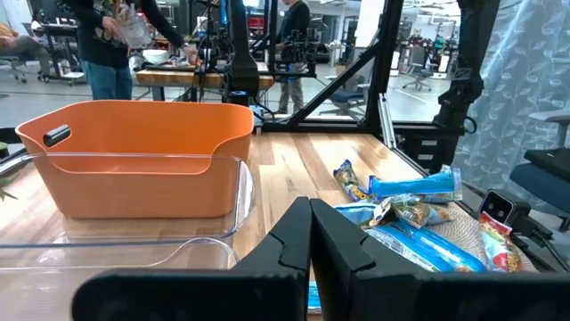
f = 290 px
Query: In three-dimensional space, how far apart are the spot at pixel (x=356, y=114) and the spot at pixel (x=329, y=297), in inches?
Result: The distance is about 29.8 inches.
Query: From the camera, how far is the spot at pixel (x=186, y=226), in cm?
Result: 38.1 centimetres from the camera.
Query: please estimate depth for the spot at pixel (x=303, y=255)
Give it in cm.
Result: Maybe 6.4 centimetres.
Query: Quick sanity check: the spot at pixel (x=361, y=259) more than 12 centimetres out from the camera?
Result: no
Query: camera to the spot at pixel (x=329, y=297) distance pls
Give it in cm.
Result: About 7.6 centimetres from the camera.
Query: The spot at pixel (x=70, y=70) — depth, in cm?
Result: Approximately 381.1 centimetres.
